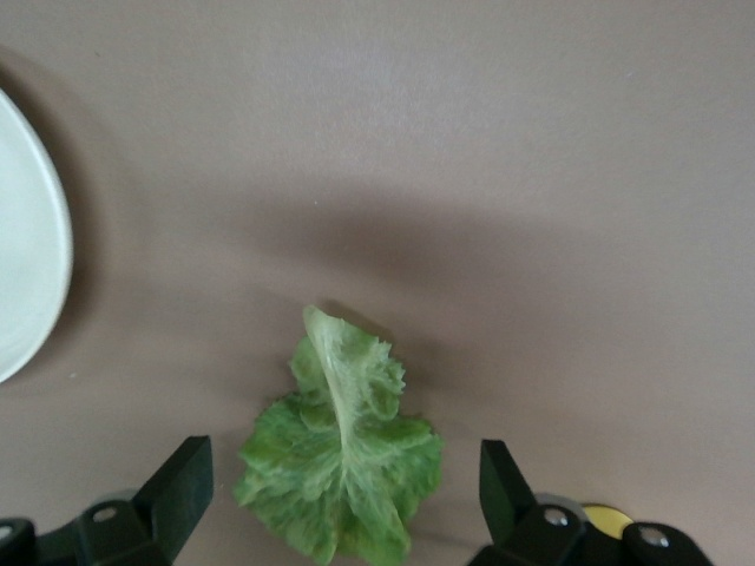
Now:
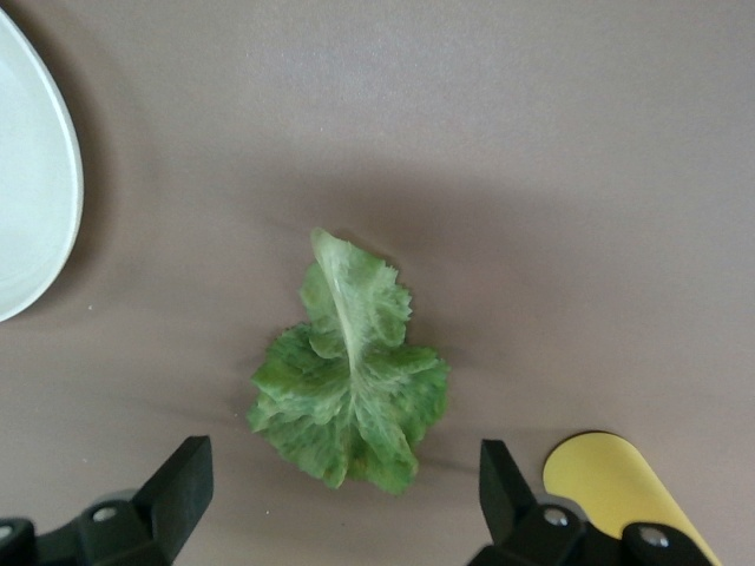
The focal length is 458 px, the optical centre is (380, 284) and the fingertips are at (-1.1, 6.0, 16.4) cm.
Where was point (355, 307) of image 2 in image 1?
[348, 383]
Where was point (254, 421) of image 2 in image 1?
[240, 495]
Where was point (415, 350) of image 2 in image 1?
[409, 423]
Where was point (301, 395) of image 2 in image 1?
[290, 470]
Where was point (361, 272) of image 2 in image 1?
[354, 349]
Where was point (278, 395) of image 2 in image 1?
[267, 470]
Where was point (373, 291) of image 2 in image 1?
[366, 366]
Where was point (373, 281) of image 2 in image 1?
[366, 357]
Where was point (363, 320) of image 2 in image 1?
[356, 395]
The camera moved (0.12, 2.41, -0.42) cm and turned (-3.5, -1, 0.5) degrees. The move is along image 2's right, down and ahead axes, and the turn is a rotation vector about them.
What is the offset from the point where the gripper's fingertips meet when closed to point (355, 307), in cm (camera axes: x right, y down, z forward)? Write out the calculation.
In image 1: (348, 383)
Lens distortion: small
Corrected for the turn = (348, 383) rotated by (3.5, 1, -0.5) degrees = (357, 354)
Parallax in y = 354 − 307 = 47 px
Pixels from centre = 354 − 284 = 70 px
Depth = (focal length × move down − pixels from centre × move ahead) ÷ parallax = (458 × 2.41 − 70 × (-0.42)) ÷ 47 = (1103.78 − (-29.4)) ÷ 47 = 1133.18 ÷ 47 = 24.1 cm
Right of the camera = (x − centre x) × depth ÷ focal length = (355 − 380) × 24.1 ÷ 458 = -1.3 cm
Down from the camera = (y − centre y) × depth ÷ focal length = (307 − 284) × 24.1 ÷ 458 = 1.2 cm
From the fingertips = (right, down, depth) − fingertips = (-1.3, 1.2, 24.1) − (-1.1, 6.0, 16.4) = (-0.2, -4.8, 7.7) cm
Would closing now pinch that exact spot? no
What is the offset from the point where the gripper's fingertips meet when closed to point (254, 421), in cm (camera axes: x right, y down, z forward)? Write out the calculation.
In image 1: (240, 495)
Lens distortion: small
Corrected for the turn = (240, 495) rotated by (3.5, 1, -0.5) degrees = (254, 462)
Parallax in y = 462 − 421 = 41 px
Pixels from centre = 462 − 284 = 178 px
Depth = (focal length × move down − pixels from centre × move ahead) ÷ parallax = (458 × 2.41 − 178 × (-0.42)) ÷ 41 = (1103.78 − (-74.76)) ÷ 41 = 1178.54 ÷ 41 = 28.7 cm
Right of the camera = (x − centre x) × depth ÷ focal length = (254 − 380) × 28.7 ÷ 458 = -7.9 cm
Down from the camera = (y − centre y) × depth ÷ focal length = (421 − 284) × 28.7 ÷ 458 = 8.6 cm
From the fingertips = (right, down, depth) − fingertips = (-7.9, 8.6, 28.7) − (-1.1, 6.0, 16.4) = (-6.8, 2.6, 12.3) cm
Would closing now pinch that exact spot? no
